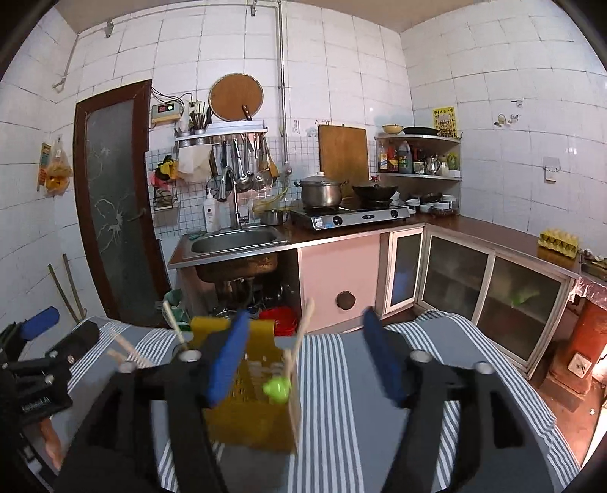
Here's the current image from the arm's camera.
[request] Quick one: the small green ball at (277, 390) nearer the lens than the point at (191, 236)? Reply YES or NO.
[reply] YES.
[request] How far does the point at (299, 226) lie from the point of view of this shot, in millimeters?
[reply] About 1405 millimeters.
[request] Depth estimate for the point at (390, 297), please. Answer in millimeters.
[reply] About 1499 millimeters.
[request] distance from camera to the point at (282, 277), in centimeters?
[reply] About 141.9 centimeters.
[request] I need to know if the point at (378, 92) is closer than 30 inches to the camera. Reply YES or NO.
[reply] NO.
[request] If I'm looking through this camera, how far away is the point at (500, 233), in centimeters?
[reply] About 113.0 centimeters.
